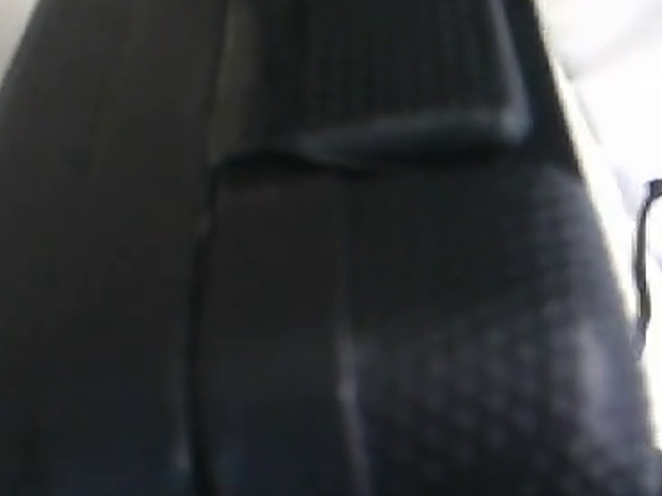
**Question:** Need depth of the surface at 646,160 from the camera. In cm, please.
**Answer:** 63.7 centimeters

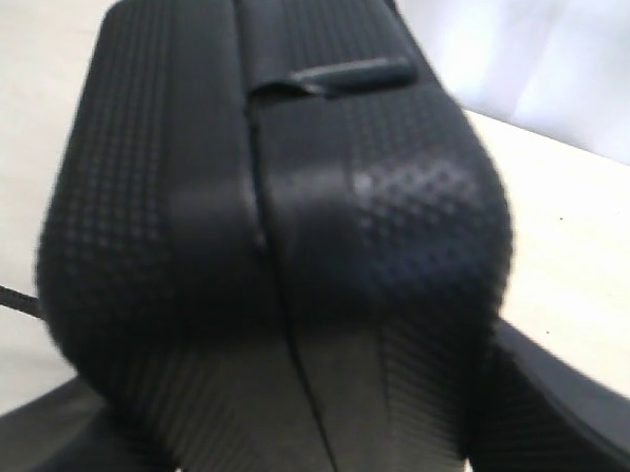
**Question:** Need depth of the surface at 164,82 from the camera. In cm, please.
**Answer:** 6.1 centimeters

